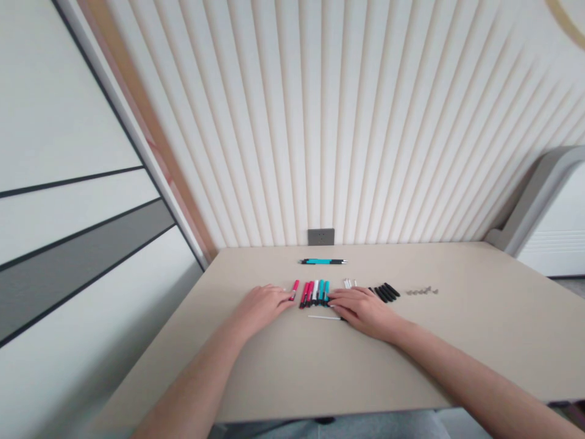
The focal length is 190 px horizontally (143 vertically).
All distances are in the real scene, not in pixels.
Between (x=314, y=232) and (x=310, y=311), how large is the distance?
0.295m

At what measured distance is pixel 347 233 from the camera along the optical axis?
24.86 inches

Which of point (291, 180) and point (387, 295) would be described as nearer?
point (387, 295)

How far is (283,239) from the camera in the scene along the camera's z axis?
0.659m

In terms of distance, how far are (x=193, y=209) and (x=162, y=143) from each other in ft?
0.749

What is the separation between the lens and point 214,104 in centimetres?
41.7

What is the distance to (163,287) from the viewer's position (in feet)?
1.779

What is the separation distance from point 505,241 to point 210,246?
0.991m

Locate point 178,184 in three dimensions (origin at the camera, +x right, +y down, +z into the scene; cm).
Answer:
(-29.5, -12.4, 55.2)

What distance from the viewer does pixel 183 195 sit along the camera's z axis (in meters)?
0.569

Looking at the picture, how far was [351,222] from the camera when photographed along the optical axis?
60.2 centimetres

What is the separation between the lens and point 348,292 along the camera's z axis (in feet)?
1.370

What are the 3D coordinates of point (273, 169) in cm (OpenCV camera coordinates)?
(-4.5, -17.1, 50.1)

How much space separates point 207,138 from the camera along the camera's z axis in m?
0.464

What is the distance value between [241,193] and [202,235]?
243 mm

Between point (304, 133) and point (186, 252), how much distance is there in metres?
0.690

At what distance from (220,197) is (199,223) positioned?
0.469ft

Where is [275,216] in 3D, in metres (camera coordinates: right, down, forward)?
(-0.048, -0.013, 0.601)

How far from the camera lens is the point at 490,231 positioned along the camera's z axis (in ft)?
1.985
